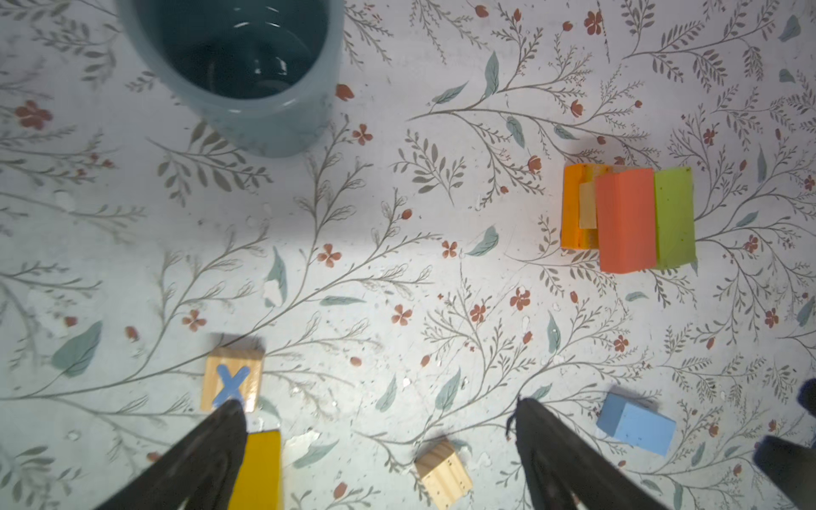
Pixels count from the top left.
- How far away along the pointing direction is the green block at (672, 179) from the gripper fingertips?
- Only counting the approach direction, the green block at (672, 179) is forward of the fingertip plane by 120 millimetres.
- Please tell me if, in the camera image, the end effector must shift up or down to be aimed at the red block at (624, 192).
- To aim directly at the red block at (624, 192), the end effector must shift, in its own camera frame, up.
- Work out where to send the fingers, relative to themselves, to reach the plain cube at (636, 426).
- Your fingertips get to the plain cube at (636, 426) if you move the hand 204 millimetres right, 132 millimetres down and 84 millimetres forward.
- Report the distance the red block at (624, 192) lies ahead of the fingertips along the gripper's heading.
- Along the gripper's pointing direction, the red block at (624, 192) lies ahead of the fingertips by 111 millimetres.
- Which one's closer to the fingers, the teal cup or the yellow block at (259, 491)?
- Of the teal cup and the yellow block at (259, 491), the one the claw is nearest to is the yellow block.
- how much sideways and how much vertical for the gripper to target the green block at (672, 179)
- The alignment correction needed for the green block at (672, 179) in the gripper frame is 188 millimetres right and 44 millimetres up.
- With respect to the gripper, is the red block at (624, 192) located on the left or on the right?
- Relative to the gripper, the red block at (624, 192) is on the right.
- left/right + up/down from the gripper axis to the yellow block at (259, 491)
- Aligning the claw with the yellow block at (259, 491) in the gripper frame takes 70 millimetres left and 102 millimetres down.
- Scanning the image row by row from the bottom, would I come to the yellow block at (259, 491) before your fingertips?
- Yes.
